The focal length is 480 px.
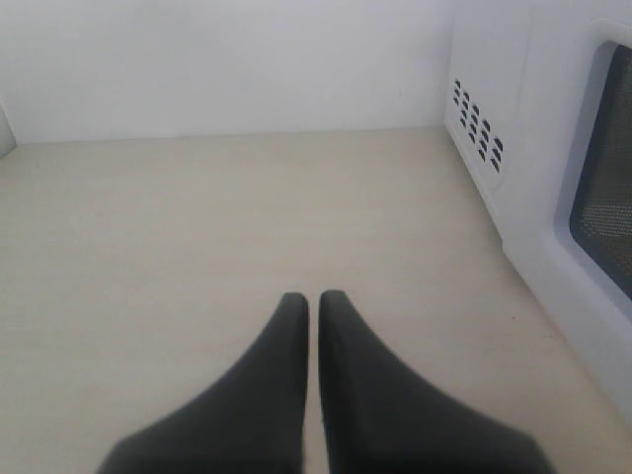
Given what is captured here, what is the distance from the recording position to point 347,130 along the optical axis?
0.652 m

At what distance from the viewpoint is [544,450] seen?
0.259 m

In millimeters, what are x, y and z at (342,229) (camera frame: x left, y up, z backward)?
(-26, -13, -450)

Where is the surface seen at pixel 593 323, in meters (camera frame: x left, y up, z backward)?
(-0.163, -0.063, -0.285)

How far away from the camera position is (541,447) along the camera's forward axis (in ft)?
0.852

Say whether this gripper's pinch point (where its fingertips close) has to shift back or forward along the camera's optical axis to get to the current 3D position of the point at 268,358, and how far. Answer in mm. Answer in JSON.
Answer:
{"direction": "back", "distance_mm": 36}

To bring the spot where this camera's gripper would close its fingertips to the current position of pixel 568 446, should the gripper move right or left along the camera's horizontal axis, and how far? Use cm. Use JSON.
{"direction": "right", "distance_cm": 13.3}

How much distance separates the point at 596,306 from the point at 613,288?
0.014m

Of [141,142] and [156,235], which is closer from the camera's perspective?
[156,235]

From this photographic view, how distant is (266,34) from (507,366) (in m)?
0.451

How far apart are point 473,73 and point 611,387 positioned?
1.033 ft

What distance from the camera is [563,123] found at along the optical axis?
1.005 feet

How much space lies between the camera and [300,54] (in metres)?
0.595

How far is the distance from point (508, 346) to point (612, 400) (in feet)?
0.211

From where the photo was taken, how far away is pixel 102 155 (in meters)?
0.619

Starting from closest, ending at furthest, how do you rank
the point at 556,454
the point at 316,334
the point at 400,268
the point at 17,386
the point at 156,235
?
the point at 316,334 → the point at 556,454 → the point at 17,386 → the point at 400,268 → the point at 156,235

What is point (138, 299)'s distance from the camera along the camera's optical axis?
0.377 metres

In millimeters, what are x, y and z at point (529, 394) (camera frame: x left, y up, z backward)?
(-127, -105, -289)

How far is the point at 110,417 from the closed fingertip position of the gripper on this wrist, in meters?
0.224

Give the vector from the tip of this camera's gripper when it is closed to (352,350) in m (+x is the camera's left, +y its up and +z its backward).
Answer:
(-0.005, 0.008, 0.033)

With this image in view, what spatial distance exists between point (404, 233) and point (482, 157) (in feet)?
0.335

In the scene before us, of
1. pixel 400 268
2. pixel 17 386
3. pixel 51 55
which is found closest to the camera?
pixel 17 386

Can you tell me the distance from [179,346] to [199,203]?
199 mm

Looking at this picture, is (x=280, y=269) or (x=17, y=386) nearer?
(x=17, y=386)

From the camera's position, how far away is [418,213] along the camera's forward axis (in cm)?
46.8

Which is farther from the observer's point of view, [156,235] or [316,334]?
[156,235]

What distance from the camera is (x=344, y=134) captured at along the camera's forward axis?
645 millimetres
